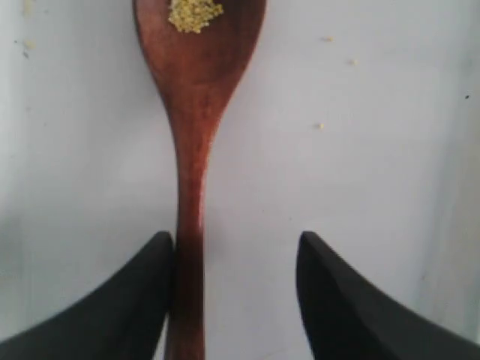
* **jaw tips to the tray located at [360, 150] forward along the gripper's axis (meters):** 0.033
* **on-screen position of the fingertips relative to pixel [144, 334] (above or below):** above
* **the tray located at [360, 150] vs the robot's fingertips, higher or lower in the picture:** higher
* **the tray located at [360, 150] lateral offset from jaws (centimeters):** 4.8 to the right
